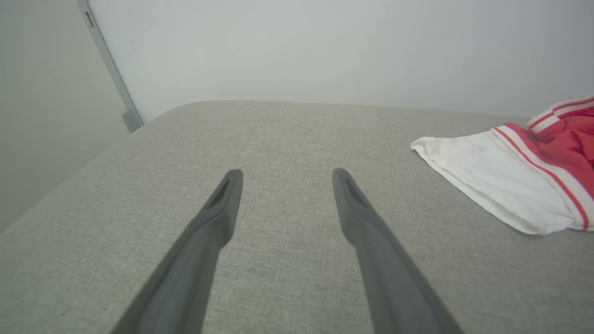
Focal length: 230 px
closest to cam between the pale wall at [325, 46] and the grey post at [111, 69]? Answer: The pale wall.
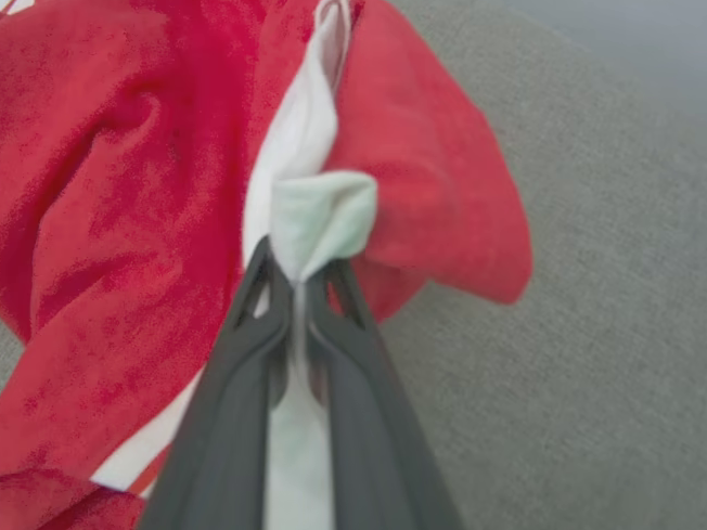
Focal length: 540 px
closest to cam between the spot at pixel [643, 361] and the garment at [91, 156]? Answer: The garment at [91, 156].
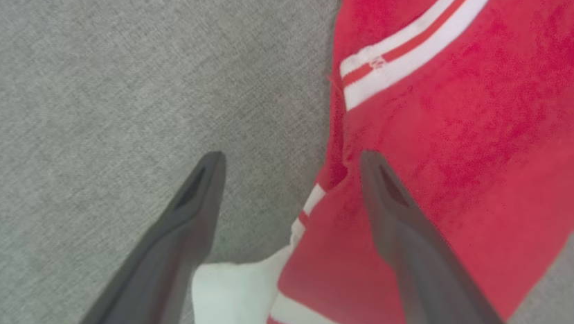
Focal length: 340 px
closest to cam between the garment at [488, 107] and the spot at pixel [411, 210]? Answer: The spot at pixel [411, 210].
